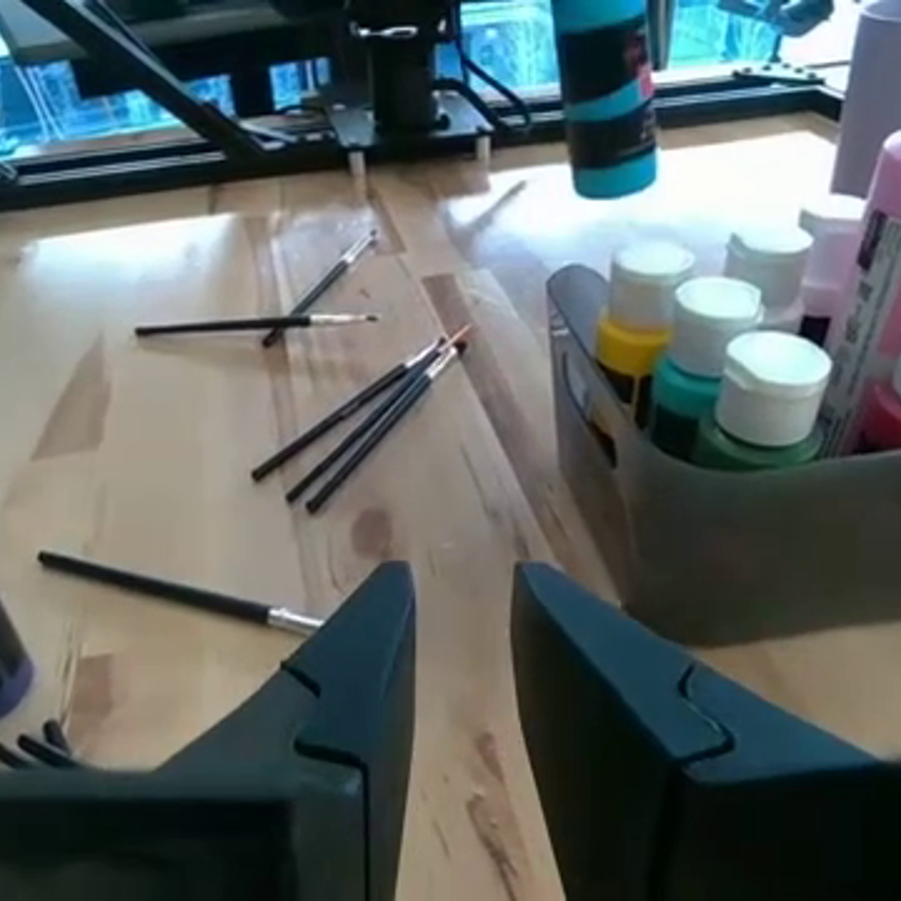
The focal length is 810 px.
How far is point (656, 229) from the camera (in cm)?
54.6
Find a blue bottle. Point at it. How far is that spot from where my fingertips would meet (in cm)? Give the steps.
Where the fingertips would meet: pixel (474, 588), depth ≈ 10.9 cm
Blue bottle: pixel (594, 61), depth ≈ 29.9 cm
Ahead = object depth - fingertip depth = 29.9 - 10.9 = 19.0 cm
Right of the fingertips ≈ 6.3 cm
Down from the fingertips ≈ -16.4 cm
Straight-line distance = √(ahead² + right² + down²) = √(19.0² + 6.3² + (-16.4)²) = 25.9 cm
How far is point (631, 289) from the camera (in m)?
0.275
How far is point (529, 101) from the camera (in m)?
0.729
